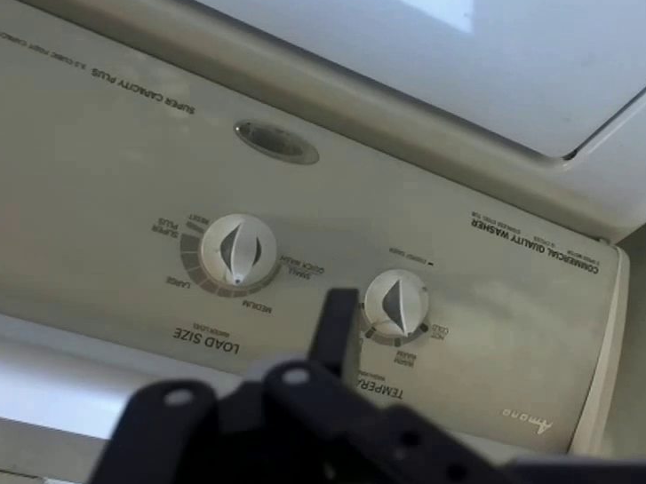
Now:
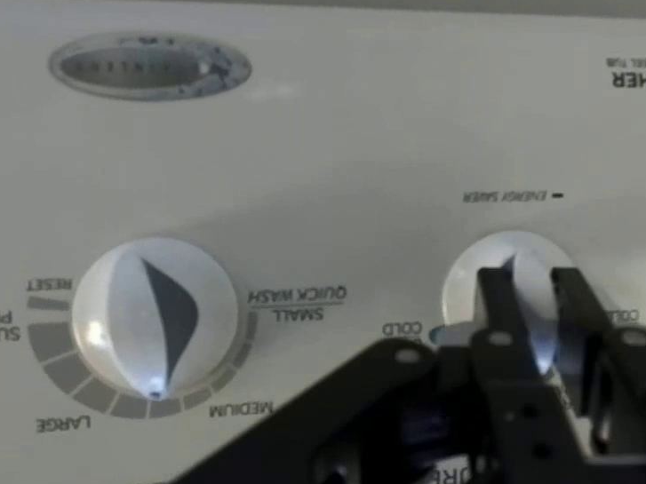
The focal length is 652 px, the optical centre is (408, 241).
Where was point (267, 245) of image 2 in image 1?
[297, 237]
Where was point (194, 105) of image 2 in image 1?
[288, 165]
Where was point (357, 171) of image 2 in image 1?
[347, 220]
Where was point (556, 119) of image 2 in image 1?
[441, 230]
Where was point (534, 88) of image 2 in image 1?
[436, 213]
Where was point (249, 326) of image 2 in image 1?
[276, 270]
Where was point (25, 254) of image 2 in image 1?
[193, 202]
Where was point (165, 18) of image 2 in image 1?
[289, 122]
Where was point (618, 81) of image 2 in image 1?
[474, 223]
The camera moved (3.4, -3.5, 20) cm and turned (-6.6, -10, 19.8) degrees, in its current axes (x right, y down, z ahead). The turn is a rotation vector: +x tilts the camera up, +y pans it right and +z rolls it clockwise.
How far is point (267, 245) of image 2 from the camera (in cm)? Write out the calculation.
Match in image 1: (297, 237)
Lens distortion: small
Corrected for the turn = (297, 237) rotated by (6.6, 10, -19.8) degrees = (402, 182)
Disparity in x = 402 - 267 = 135 px
Pixels from centre = 402 - 408 = -6 px
Depth = (focal length * move right - pixels from centre * move ahead) / disparity = (652 * 3.4 - (-6) * 20) / 135 = (2216.8 - (-120)) / 135 = 2336.8 / 135 = 17.3 cm
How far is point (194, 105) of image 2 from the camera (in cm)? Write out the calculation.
Match in image 1: (288, 165)
Lens distortion: small
Corrected for the turn = (288, 165) rotated by (6.6, 10, -19.8) degrees = (369, 117)
Disparity in x = 369 - 194 = 175 px
Pixels from centre = 369 - 408 = -39 px
Depth = (focal length * move right - pixels from centre * move ahead) / disparity = (652 * 3.4 - (-39) * 20) / 175 = (2216.8 - (-780)) / 175 = 2996.8 / 175 = 17.1 cm
